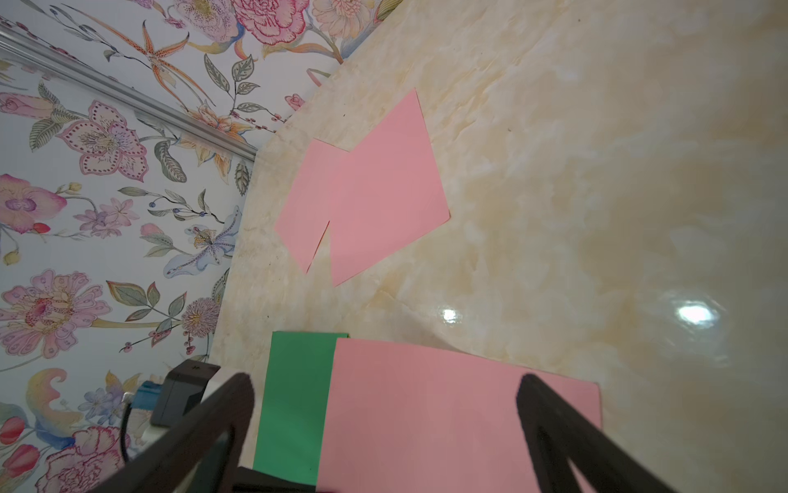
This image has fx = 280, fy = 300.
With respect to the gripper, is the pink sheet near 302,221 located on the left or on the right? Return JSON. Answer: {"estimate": "left"}
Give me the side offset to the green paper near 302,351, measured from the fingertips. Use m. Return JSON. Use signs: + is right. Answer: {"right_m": -0.115}
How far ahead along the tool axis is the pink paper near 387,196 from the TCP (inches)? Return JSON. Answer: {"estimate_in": 10.3}
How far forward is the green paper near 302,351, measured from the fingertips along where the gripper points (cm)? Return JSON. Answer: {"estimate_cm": 20.7}
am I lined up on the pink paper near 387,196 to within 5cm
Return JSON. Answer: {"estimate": true}
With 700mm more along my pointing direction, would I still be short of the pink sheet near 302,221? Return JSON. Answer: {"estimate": false}
